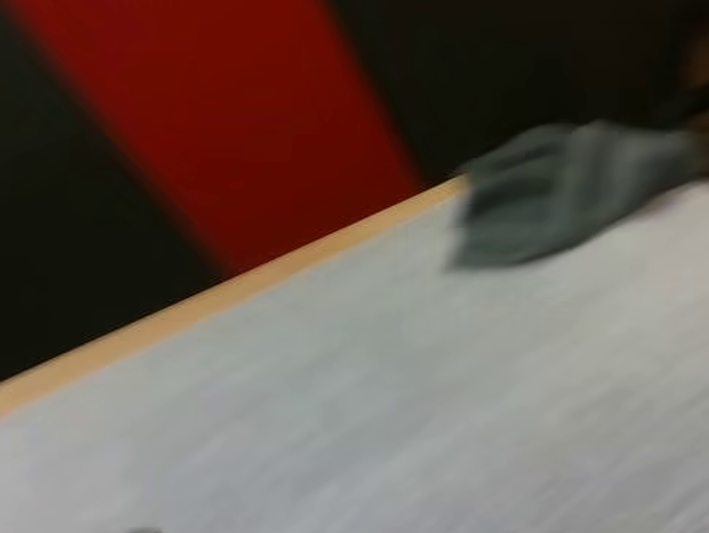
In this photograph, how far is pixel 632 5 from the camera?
1.471 m

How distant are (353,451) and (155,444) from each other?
5.63 inches

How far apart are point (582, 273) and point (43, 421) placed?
0.444 m

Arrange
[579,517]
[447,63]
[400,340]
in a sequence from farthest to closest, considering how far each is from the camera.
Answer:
[447,63], [400,340], [579,517]

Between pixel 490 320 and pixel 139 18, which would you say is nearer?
pixel 490 320

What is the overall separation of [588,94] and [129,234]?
31.71 inches

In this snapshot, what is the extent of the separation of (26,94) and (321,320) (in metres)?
0.523

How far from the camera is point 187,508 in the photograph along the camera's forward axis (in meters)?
0.576

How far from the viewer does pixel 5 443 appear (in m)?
0.653

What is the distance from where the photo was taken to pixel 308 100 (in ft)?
4.074

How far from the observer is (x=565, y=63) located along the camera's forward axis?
57.35 inches

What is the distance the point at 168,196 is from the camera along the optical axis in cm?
120.2

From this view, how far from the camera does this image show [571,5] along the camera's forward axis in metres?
1.401

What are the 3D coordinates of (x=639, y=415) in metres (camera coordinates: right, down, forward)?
(0.195, 0.102, 0.597)

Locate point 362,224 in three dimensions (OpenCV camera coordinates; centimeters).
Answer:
(0.8, -4.1, 86.0)

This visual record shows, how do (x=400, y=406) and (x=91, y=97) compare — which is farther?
(x=91, y=97)

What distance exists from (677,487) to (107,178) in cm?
83.0

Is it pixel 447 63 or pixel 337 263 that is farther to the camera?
pixel 447 63

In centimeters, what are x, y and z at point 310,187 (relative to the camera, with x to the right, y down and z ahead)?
(-6.5, -11.5, 131.5)

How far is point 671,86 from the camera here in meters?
1.621

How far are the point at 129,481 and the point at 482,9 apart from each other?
0.944m

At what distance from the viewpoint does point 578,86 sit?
4.913ft

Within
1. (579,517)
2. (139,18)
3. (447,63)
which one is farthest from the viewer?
(447,63)
